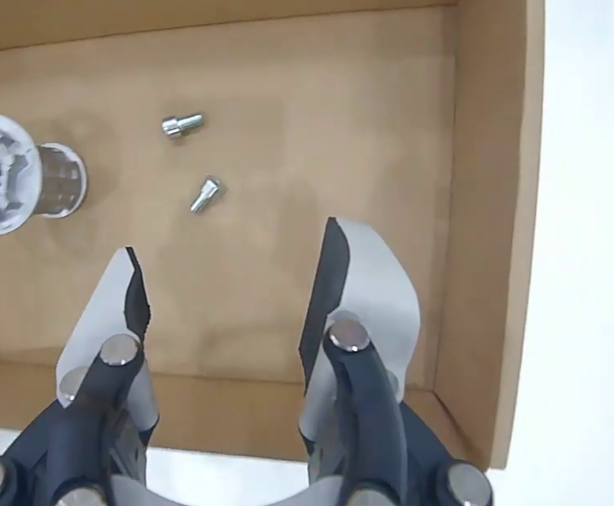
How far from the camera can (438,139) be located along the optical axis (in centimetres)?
21.5

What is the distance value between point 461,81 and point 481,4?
0.037 meters

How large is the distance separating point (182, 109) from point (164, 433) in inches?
6.94

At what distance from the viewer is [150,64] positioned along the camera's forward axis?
0.704 ft

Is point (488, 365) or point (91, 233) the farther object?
point (91, 233)

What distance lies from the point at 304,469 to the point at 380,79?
236 mm

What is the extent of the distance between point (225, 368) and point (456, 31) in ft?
0.748

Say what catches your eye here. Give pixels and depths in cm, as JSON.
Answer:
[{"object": "toothed cylinder", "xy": [6, 182], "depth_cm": 16.5}]

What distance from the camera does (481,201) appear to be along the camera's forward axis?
187mm

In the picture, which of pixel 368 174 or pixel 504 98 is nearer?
pixel 504 98

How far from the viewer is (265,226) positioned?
227mm

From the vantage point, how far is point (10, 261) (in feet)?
0.771

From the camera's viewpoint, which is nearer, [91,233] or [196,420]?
[196,420]

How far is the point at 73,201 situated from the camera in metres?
0.207

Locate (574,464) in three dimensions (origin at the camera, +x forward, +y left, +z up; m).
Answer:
(0.244, -0.152, -0.121)

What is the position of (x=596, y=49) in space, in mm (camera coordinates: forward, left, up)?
(205, -147, 102)

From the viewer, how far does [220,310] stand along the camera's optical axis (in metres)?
0.234

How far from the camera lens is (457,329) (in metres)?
0.213
